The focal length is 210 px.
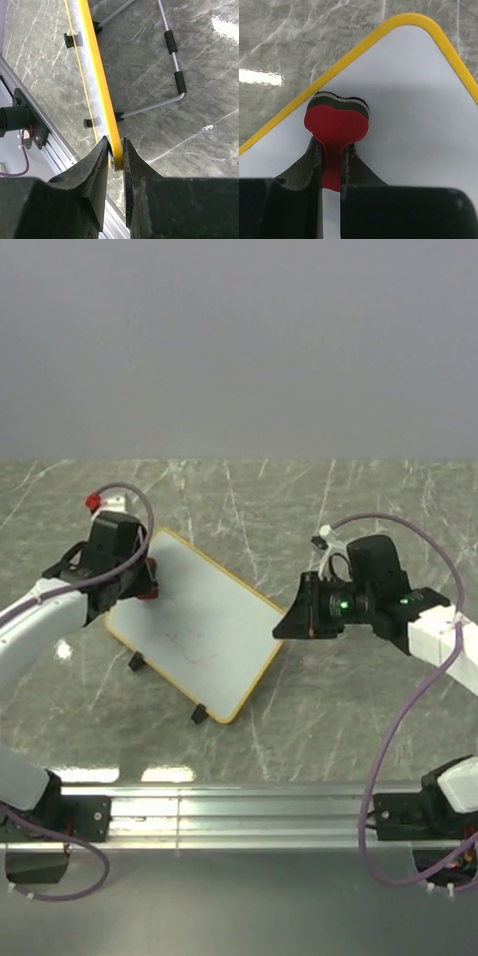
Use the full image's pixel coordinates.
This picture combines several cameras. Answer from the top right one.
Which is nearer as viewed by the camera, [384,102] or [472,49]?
[384,102]

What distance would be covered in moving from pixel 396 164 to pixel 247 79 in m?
0.170

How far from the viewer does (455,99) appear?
135 mm

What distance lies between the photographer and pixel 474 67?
12.04 inches

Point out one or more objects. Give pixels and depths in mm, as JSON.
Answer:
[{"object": "red heart-shaped eraser", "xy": [337, 125], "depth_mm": 119}, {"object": "whiteboard", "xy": [417, 122], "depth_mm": 144}]

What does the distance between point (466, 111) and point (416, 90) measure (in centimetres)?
3.6

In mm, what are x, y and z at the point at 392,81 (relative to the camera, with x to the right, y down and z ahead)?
(21, -23, 130)

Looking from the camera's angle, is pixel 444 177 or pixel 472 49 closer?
pixel 444 177

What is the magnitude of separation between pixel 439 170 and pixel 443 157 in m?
0.012

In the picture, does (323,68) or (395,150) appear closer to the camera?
(395,150)

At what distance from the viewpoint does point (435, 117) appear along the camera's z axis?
0.142 meters

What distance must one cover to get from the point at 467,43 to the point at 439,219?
320 millimetres

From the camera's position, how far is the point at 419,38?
118mm

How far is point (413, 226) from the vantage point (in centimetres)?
3.5

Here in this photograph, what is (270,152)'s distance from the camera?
175 millimetres

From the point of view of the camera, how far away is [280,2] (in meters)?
0.214

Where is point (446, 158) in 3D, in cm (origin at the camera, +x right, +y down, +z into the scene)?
(6.3, 2.8, 15.7)

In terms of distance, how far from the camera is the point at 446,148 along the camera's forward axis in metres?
0.153
